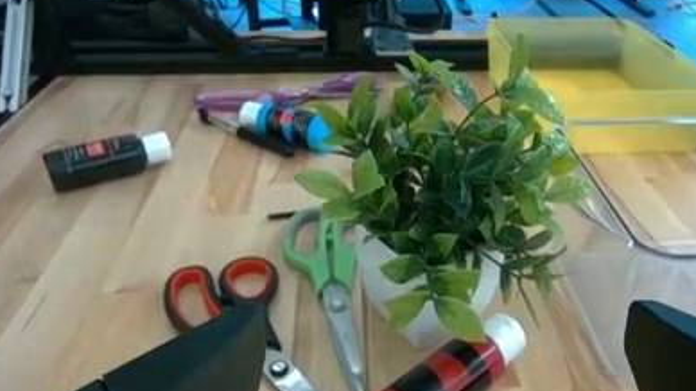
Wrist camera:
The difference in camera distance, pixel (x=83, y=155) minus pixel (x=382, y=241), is 185 millimeters.
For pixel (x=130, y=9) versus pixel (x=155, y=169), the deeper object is pixel (x=130, y=9).
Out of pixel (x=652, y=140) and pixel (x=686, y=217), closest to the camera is pixel (x=686, y=217).
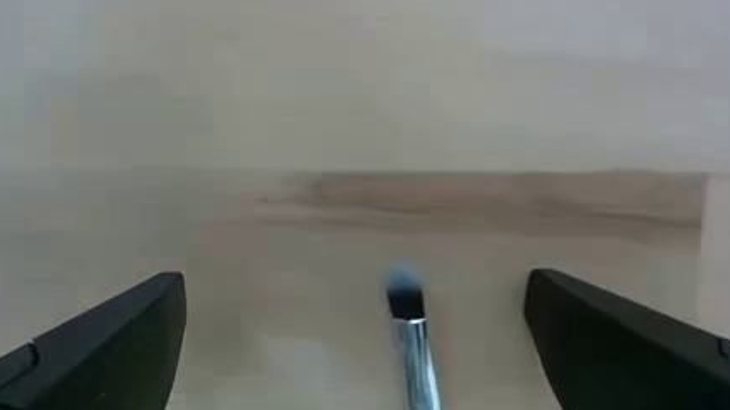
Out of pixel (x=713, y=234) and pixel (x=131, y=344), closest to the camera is pixel (x=131, y=344).
